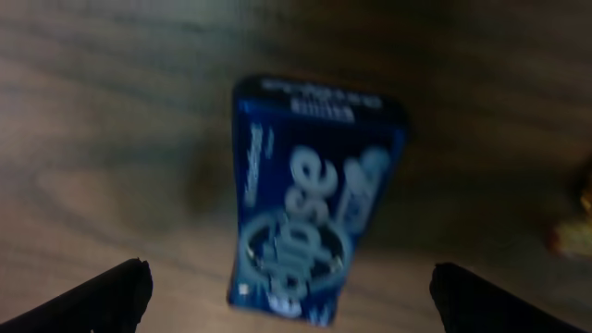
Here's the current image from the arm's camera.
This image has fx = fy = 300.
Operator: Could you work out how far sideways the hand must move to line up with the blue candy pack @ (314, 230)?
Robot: 0.6 centimetres right.
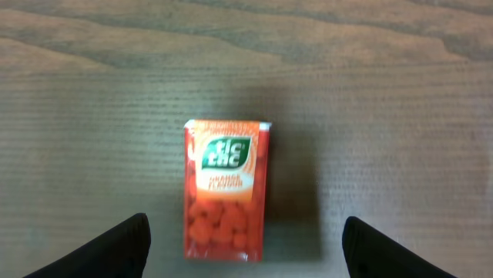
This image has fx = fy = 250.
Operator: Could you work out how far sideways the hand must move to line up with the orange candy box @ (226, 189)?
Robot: 0.8 centimetres left.
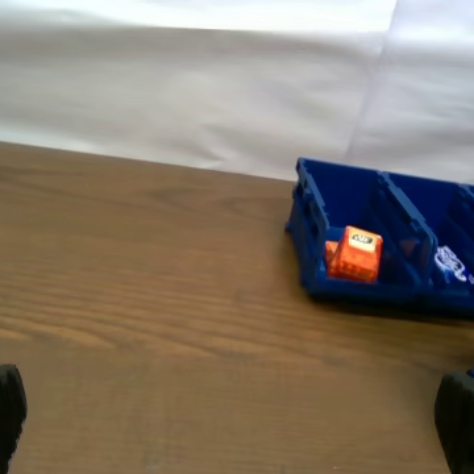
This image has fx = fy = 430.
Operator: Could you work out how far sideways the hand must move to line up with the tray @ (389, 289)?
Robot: 13.2 centimetres right.
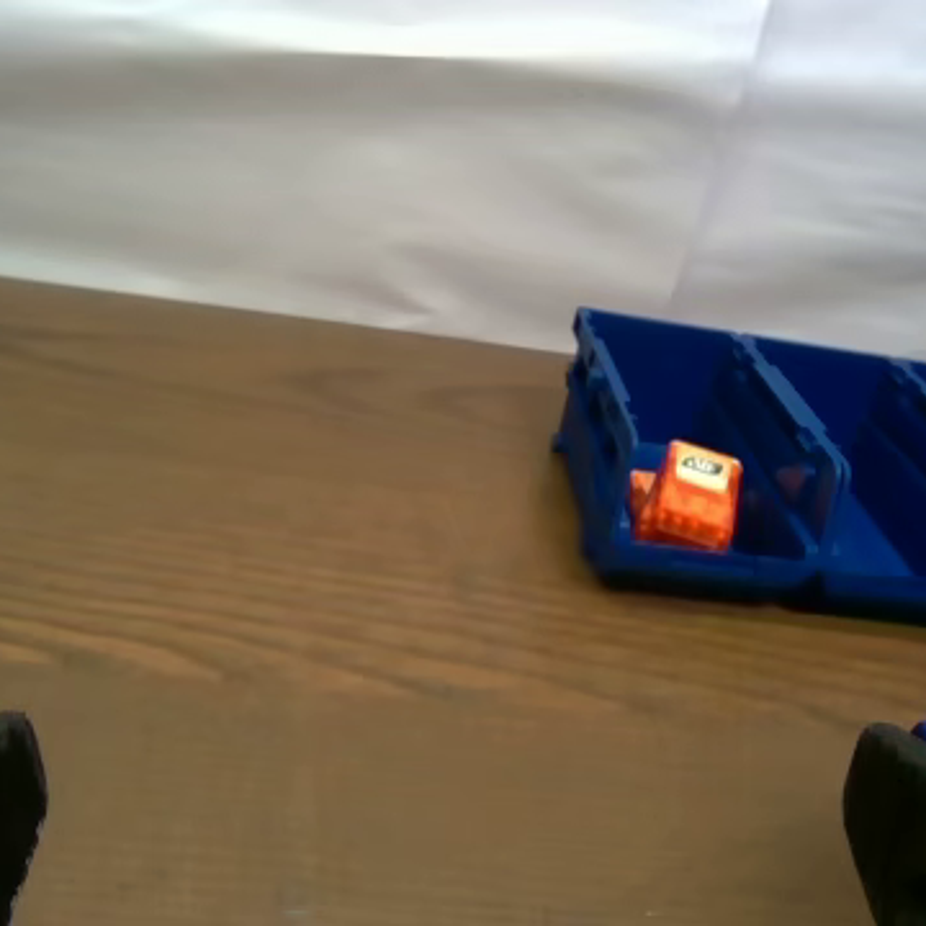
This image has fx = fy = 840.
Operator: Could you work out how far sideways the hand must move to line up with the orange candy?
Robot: 10.5 centimetres right.
